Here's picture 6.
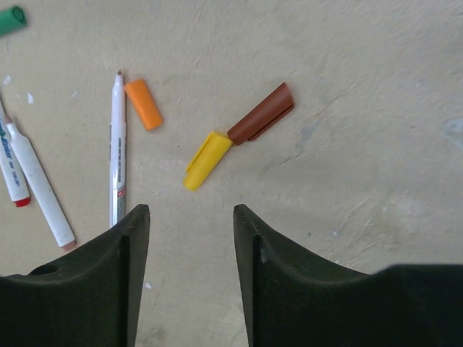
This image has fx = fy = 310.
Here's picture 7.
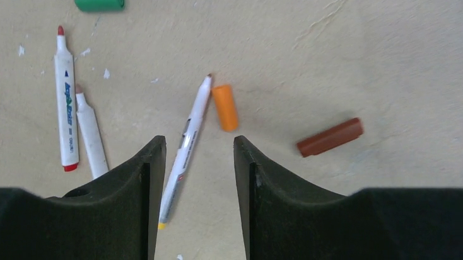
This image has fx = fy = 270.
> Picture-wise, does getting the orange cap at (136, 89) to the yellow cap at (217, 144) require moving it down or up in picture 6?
down
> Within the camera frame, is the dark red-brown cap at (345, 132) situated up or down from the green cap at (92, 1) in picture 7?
down
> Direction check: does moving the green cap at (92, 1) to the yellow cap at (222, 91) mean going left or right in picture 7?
right
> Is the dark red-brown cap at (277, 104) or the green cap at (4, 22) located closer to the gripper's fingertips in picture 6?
dark red-brown cap
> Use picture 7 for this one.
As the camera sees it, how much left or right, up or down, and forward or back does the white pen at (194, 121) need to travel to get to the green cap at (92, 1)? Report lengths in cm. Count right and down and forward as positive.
-6.8, -8.0, -1.1
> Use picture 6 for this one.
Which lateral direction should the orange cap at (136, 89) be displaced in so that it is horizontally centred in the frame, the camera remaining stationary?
right
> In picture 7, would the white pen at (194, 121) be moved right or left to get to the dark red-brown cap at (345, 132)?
right
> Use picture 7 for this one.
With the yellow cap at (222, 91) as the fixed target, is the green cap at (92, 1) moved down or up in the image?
down
